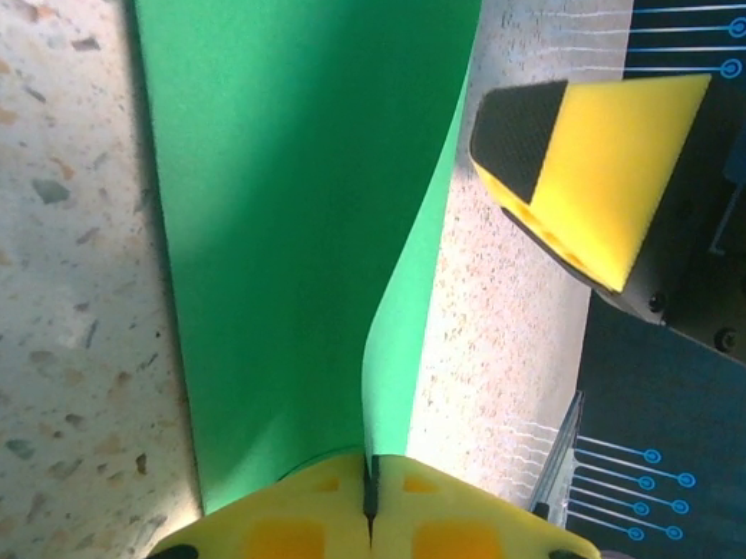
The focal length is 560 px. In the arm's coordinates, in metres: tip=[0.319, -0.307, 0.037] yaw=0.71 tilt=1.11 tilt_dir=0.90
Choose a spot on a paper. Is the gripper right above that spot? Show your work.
Paper: pixel (294, 212)
Spot straight below the gripper: (251, 445)
Gap right in the picture: about 0.016 m
Gap up in the picture: about 0.042 m
Picture right, in the arm's axes = (cos(yaw), sin(yaw)) = (cos(0.71), sin(0.71)) = (0.758, 0.652)
Picture up, in the arm's axes = (-sin(yaw), cos(yaw)) = (-0.652, 0.758)
Move = gap right * picture right + gap up * picture up = 0.016 * (0.758, 0.652) + 0.042 * (-0.652, 0.758) = (-0.015, 0.042) m
Target = tip + move = (0.319, -0.307) + (-0.015, 0.042) = (0.304, -0.265) m
Distance to move = sqrt((-0.015)^2 + 0.042^2) = 0.045 m
Lined up (within 0.02 m)? 0.045 >= 0.02, so no
